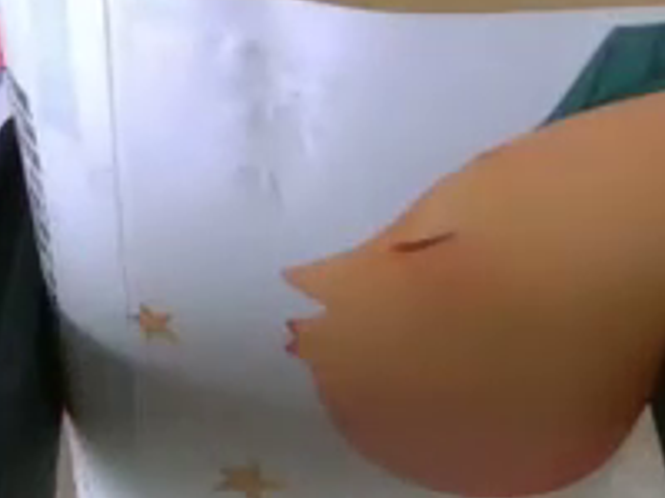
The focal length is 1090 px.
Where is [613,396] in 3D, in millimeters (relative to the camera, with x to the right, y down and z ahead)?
(24, 12, 96)

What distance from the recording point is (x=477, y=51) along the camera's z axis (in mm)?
67

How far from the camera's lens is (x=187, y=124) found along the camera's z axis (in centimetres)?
7.1

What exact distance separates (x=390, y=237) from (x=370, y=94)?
12 millimetres

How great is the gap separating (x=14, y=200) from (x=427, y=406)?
1.70 inches

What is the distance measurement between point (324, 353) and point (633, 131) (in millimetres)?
28

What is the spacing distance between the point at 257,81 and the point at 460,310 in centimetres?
2.4

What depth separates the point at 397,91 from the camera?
0.224 ft

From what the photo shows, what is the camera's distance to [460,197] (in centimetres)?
7.4

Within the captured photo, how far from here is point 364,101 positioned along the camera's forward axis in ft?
0.225

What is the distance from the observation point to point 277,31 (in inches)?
2.60

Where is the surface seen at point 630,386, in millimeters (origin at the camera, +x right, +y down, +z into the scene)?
(25, 12, 98)

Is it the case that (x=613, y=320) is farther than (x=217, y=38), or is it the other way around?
(x=613, y=320)

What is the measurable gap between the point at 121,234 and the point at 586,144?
0.033 metres

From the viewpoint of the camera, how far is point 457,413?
3.50 inches

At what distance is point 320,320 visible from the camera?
0.081 metres

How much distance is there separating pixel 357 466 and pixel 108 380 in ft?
0.073

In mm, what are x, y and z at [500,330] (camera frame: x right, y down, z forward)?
(12, 6, 83)

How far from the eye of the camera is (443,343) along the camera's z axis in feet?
0.273

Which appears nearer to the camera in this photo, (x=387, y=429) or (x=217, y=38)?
(x=217, y=38)
